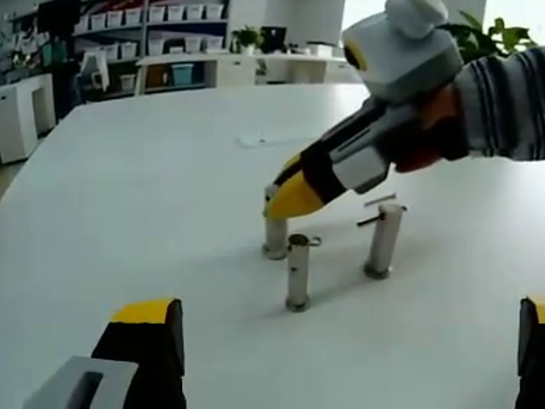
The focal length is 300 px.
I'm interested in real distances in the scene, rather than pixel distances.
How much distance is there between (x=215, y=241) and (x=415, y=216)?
0.730 ft

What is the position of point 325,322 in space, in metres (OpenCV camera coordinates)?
(0.034, 0.086, 0.200)

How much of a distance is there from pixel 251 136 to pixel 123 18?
5.172 m

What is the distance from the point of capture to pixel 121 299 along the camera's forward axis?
213mm

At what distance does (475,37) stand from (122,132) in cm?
97.0

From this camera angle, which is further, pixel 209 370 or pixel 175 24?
pixel 175 24

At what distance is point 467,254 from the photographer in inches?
9.84

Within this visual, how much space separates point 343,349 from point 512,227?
10.83 inches

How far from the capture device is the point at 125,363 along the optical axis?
6.47 inches

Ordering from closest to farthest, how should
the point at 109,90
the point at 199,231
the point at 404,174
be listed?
the point at 199,231 < the point at 404,174 < the point at 109,90

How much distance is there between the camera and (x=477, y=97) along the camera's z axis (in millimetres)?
155

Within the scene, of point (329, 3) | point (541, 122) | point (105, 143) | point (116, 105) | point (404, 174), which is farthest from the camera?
point (329, 3)

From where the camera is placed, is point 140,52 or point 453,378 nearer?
point 453,378

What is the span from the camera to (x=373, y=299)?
0.710 feet

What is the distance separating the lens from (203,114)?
68.7 cm

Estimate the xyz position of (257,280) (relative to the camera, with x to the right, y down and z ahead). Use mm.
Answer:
(-14, 62, 239)

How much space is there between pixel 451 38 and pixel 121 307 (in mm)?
314

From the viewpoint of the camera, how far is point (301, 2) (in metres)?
4.735

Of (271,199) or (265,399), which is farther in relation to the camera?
(271,199)

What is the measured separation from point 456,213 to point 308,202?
8.64 inches

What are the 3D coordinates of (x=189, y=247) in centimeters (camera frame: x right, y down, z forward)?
(-7.9, 4.1, 27.4)

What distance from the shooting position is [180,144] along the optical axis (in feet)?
1.644

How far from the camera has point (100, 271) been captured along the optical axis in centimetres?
23.6
